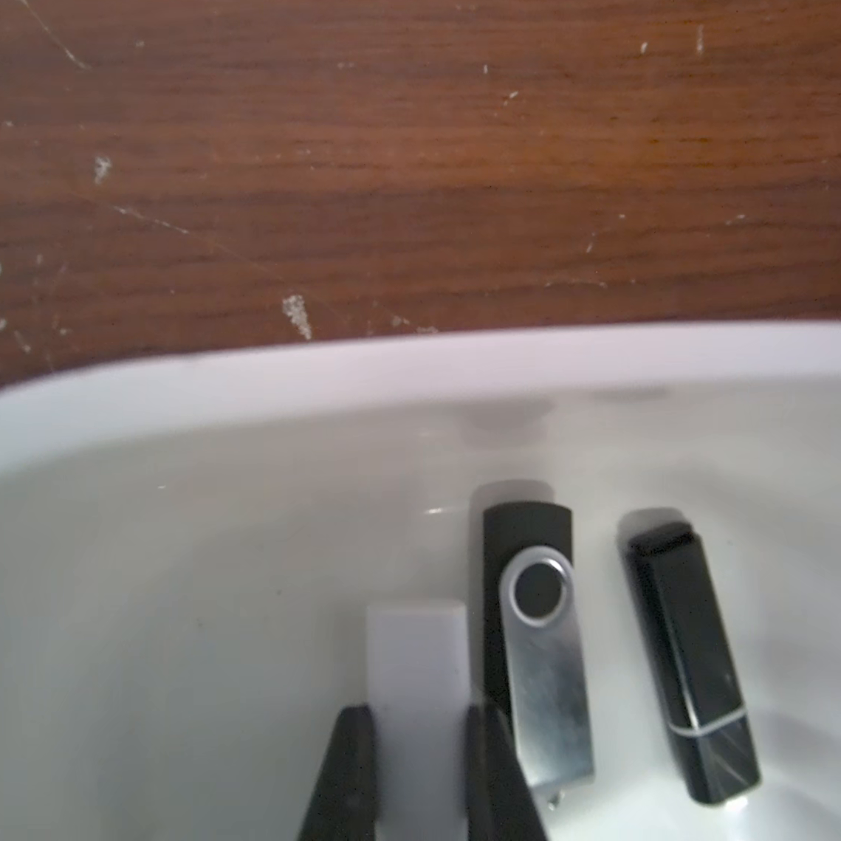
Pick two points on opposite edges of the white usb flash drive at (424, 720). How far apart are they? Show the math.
Real size ≈ 1.4 cm
Edge pixels: (374, 721), (463, 720)
Apparent size = sqrt((463 - 374)^2 + (721 - 720)^2) = 89 px
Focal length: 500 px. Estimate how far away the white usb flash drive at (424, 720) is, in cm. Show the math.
Depth = focal length * real size / apparent size = 500 * 1.4 / 89 = 7.9 cm
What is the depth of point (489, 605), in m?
0.10
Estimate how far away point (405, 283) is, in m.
0.11
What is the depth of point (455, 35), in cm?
11.5
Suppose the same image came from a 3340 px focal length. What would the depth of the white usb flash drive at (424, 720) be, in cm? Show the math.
Depth = focal length * real size / apparent size = 3340 * 1.4 / 89 = 52.5 cm
